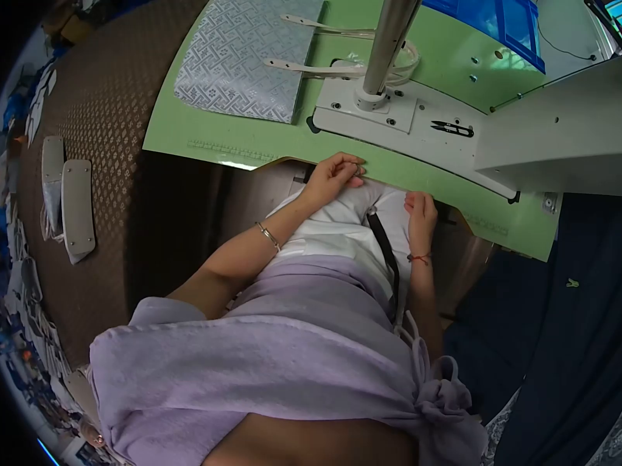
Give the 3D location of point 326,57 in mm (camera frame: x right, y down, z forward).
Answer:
(21, -396, 434)

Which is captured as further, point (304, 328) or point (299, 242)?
point (299, 242)

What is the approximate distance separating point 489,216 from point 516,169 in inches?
6.11

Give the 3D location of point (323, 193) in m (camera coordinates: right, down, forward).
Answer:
(0.022, -0.072, 0.427)

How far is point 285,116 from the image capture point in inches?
16.77

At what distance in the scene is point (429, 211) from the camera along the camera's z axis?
41.6 centimetres

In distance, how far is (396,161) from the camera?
17.83 inches

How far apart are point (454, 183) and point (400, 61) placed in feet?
1.01

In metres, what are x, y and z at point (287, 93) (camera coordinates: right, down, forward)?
(-0.053, -0.268, 0.406)

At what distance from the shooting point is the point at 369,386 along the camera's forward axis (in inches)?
6.29

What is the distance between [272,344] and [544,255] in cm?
72.9

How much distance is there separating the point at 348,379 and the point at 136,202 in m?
0.75

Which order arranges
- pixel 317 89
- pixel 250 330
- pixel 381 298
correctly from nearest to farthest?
pixel 250 330, pixel 381 298, pixel 317 89

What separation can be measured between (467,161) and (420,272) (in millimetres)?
280

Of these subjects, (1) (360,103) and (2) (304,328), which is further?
(1) (360,103)

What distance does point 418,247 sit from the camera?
0.41 m

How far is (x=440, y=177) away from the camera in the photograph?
17.70 inches

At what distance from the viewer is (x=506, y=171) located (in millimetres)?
420

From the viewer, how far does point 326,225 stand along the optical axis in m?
0.46

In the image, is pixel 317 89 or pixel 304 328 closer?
pixel 304 328

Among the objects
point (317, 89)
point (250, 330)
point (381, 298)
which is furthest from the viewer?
point (317, 89)

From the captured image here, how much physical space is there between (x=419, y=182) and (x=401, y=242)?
13.2 centimetres

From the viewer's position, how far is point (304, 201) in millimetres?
423
